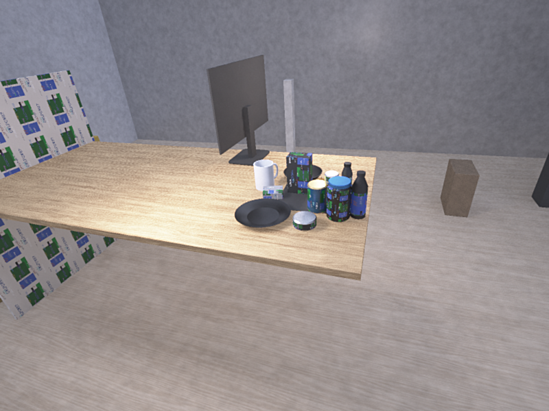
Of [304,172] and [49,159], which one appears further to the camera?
[49,159]

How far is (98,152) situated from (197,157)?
695 mm

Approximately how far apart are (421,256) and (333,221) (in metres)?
1.29

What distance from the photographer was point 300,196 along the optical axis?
1.31 m

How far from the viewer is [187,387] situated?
1431mm

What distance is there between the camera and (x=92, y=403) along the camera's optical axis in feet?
4.57

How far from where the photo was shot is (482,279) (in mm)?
1896

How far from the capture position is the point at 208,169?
1.62 m

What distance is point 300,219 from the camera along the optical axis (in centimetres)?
109.0

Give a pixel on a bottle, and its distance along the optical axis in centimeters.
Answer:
(359, 196), 108.6 centimeters

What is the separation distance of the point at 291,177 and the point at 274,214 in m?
0.20

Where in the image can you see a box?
(298, 172)

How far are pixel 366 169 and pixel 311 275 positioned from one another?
0.83m

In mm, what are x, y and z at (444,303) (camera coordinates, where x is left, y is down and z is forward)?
(-955, 550, 1761)

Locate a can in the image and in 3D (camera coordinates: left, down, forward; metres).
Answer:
(317, 196), at (-0.156, -0.031, 1.140)

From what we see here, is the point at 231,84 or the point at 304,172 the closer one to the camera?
the point at 304,172

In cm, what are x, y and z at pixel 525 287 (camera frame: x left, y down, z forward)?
(-146.2, 47.8, 182.5)

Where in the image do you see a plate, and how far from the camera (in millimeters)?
(262, 212), 1204 millimeters

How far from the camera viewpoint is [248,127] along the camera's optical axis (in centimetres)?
161.7

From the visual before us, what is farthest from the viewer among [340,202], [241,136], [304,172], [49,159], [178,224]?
[49,159]

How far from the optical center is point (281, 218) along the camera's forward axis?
1.15 m
